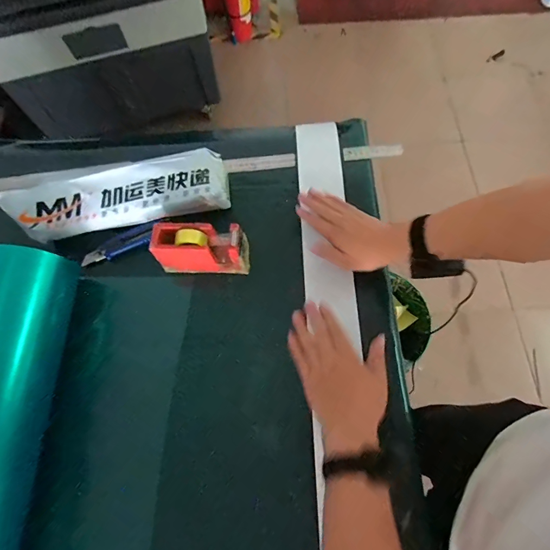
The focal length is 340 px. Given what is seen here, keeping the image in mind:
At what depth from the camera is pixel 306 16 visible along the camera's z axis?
2.127 metres

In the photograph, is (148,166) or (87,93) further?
(87,93)

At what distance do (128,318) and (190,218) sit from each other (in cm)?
20.5

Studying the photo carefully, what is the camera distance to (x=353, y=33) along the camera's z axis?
1.774m

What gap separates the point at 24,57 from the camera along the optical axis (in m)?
1.138

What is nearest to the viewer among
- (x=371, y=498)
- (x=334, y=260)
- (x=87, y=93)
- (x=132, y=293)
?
(x=371, y=498)

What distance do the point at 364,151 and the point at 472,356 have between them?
944 millimetres

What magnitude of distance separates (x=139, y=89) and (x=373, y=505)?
1.594 metres

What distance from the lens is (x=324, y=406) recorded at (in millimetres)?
405

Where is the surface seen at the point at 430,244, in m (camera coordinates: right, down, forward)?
(0.195, -0.038, 0.424)

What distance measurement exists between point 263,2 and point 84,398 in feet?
6.909

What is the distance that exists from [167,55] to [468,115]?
127.0cm

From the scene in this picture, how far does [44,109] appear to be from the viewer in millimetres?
1277

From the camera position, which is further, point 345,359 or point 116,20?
point 116,20

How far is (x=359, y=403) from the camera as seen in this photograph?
0.404 meters

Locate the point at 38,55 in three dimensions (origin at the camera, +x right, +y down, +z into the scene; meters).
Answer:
(-0.797, -0.742, 1.147)

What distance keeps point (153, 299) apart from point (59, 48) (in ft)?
3.604

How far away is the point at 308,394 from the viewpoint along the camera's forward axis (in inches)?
16.76

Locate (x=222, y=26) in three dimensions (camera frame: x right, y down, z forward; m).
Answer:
(-0.273, -1.281, 1.754)

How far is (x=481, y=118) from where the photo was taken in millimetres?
1460

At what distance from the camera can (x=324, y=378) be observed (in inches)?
16.59

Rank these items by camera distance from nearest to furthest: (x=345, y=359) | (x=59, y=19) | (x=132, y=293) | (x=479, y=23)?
(x=345, y=359) < (x=132, y=293) < (x=59, y=19) < (x=479, y=23)

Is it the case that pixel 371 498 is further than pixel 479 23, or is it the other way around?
pixel 479 23
